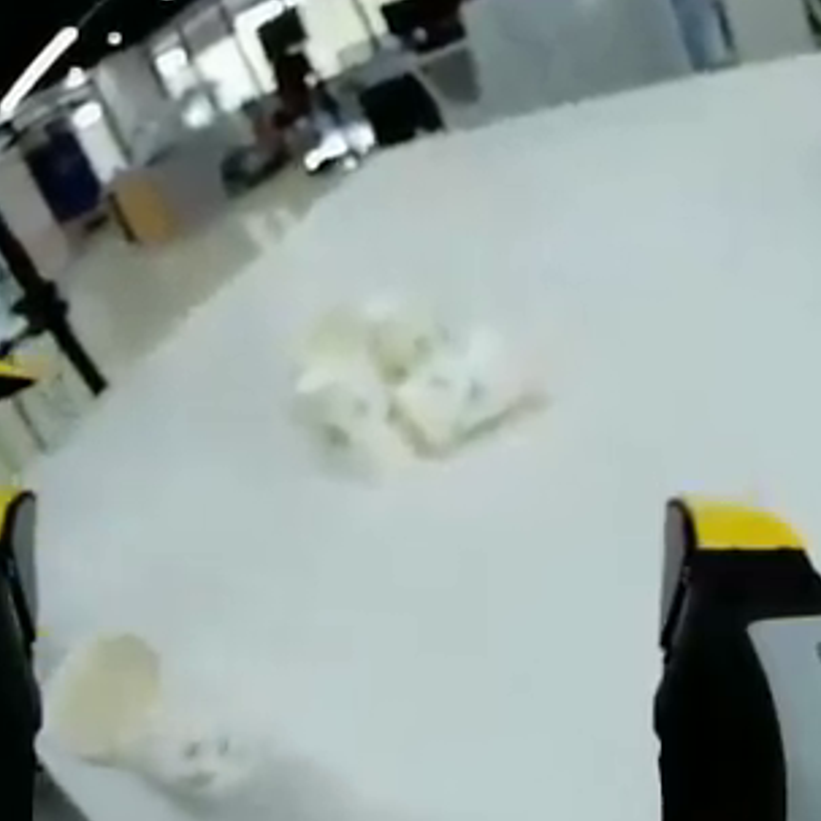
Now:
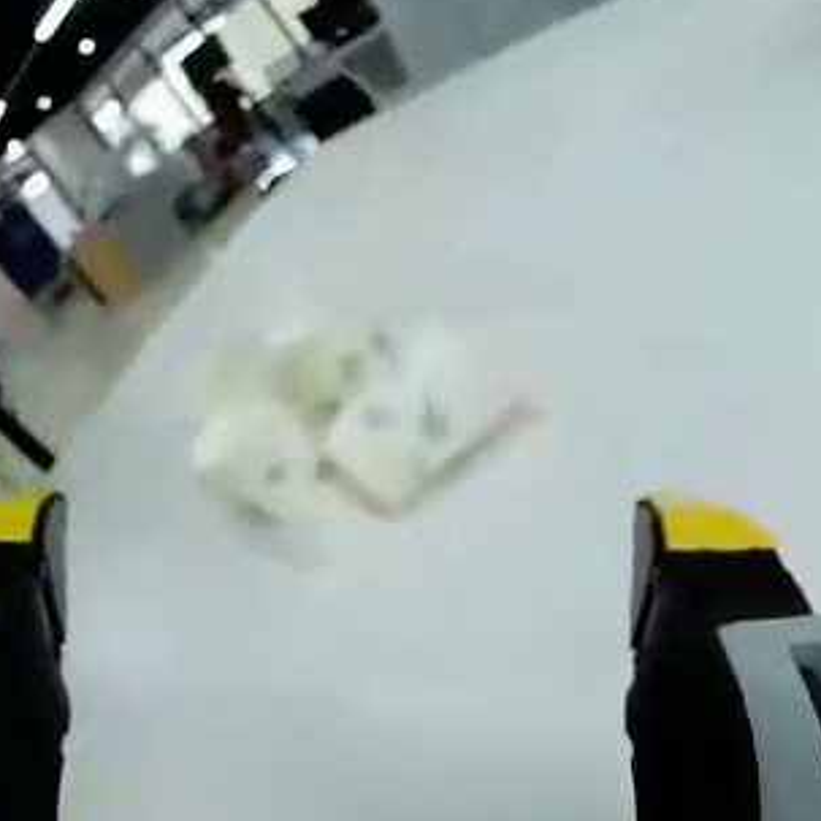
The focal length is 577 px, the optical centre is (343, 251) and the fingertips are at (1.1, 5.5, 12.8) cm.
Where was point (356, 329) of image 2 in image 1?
[425, 316]
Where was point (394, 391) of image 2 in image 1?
[452, 367]
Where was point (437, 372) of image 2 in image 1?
[485, 358]
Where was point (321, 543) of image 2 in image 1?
[379, 468]
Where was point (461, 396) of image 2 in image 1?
[498, 379]
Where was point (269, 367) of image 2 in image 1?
[367, 333]
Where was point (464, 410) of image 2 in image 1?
[499, 388]
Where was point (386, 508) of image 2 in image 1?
[432, 450]
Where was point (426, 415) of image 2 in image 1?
[471, 388]
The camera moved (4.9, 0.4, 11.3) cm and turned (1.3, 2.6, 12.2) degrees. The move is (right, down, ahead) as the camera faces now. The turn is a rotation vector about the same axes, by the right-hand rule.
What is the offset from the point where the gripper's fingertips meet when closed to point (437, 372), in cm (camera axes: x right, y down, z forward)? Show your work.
Match in image 1: (485, 358)
Lens distortion: too large to triangulate
Estimated depth ≈ 25.4 cm
Right of the camera ≈ 4.2 cm
Down from the camera ≈ 5.5 cm
From the fingertips = (right, down, depth) − fingertips = (4.2, 5.5, 25.4) − (1.1, 5.5, 12.8) = (3.1, 0.0, 12.6) cm
Between the fingers? no
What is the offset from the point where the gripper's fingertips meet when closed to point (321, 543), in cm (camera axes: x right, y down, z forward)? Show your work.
Match in image 1: (379, 468)
Lens distortion: too large to triangulate
Estimated depth ≈ 26.4 cm
Right of the camera ≈ -1.1 cm
Down from the camera ≈ 14.7 cm
From the fingertips = (right, down, depth) − fingertips = (-1.1, 14.7, 26.4) − (1.1, 5.5, 12.8) = (-2.2, 9.2, 13.6) cm
Between the fingers? no
